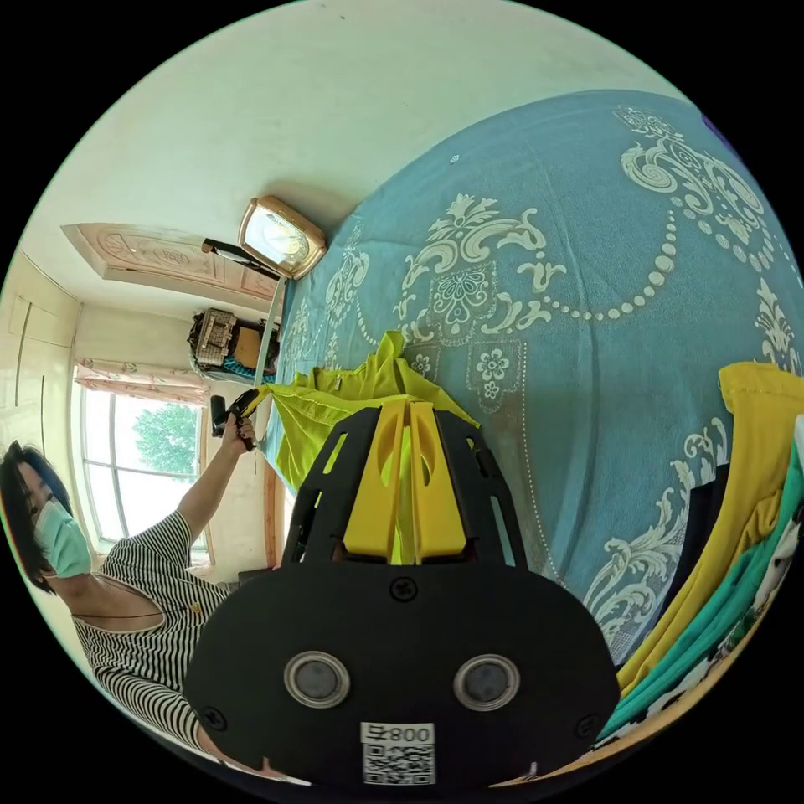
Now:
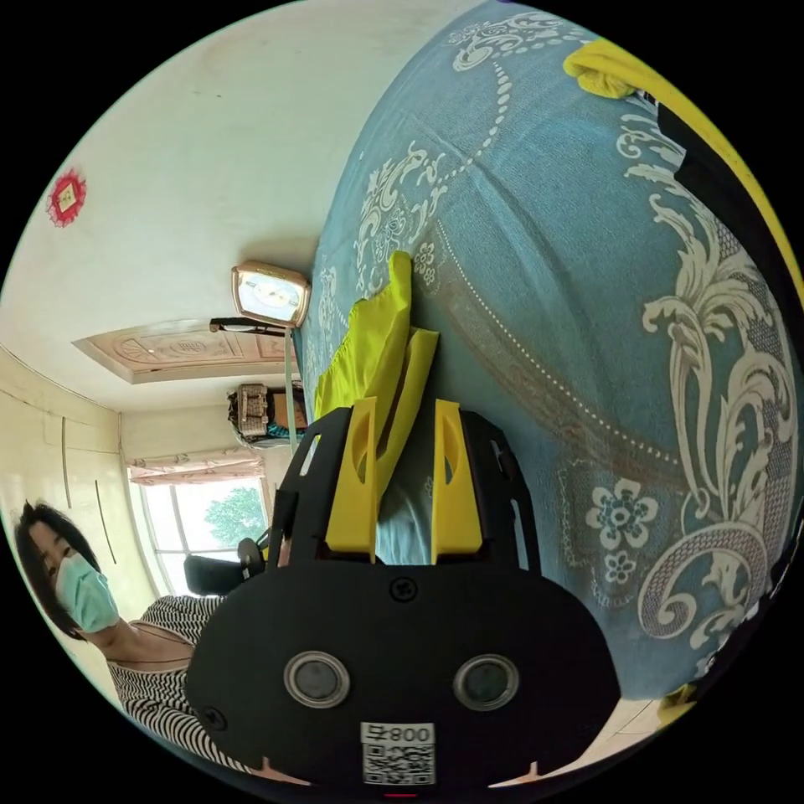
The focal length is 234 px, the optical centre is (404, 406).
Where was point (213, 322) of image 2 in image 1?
[207, 241]
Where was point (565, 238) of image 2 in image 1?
[606, 470]
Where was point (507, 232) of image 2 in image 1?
[576, 427]
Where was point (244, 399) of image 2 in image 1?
[210, 324]
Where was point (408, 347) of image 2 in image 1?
hidden
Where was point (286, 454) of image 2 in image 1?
[235, 390]
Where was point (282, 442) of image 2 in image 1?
[235, 378]
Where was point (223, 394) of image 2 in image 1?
[189, 311]
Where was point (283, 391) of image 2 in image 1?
[254, 329]
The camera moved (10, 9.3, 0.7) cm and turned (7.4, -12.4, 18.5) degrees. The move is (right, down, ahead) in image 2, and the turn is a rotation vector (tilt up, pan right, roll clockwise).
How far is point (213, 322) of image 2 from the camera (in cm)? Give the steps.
Match in image 1: (207, 241)
Lens distortion: too large to triangulate
Depth ~ 96.2 cm
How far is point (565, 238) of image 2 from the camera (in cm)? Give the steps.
Match in image 1: (606, 470)
Lens distortion: too large to triangulate
Depth ~ 8.4 cm
